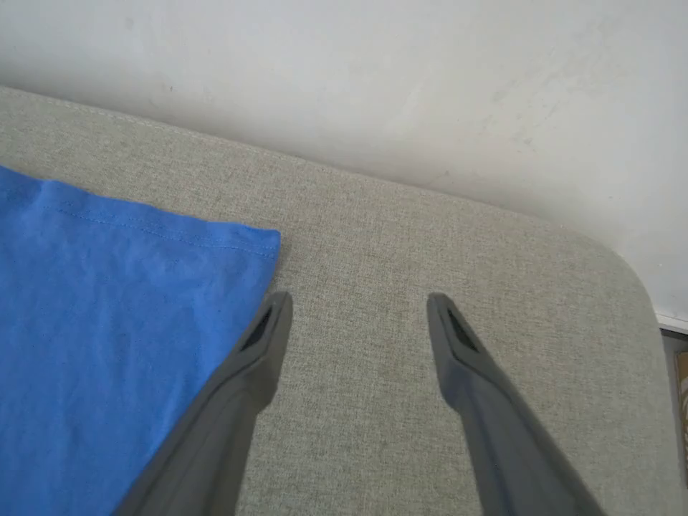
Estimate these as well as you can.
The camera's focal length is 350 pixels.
Between point (150,390) and point (44,71), the one that comes first in depth is point (150,390).
The vector from point (44,71) to point (367,140) has a length of 314mm.
The extra depth of point (13,53) over point (244,306) is 116mm.
